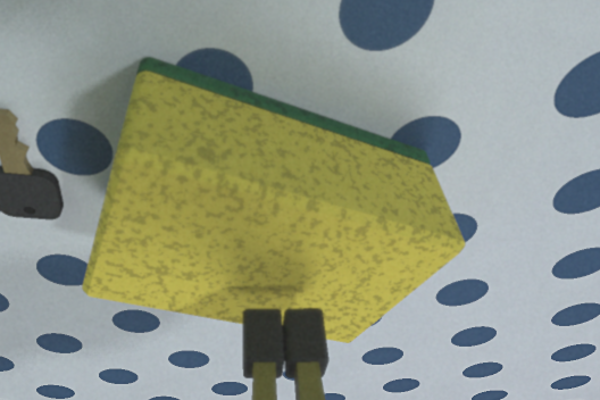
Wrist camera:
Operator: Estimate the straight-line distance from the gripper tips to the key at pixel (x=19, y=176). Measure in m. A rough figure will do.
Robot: ~0.09 m
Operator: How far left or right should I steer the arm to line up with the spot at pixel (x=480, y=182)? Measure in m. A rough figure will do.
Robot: Right 0.07 m
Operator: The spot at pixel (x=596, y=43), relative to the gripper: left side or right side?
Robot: Right
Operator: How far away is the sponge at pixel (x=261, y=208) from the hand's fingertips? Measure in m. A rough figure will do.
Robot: ~0.04 m
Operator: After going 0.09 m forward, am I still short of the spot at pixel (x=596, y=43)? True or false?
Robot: False
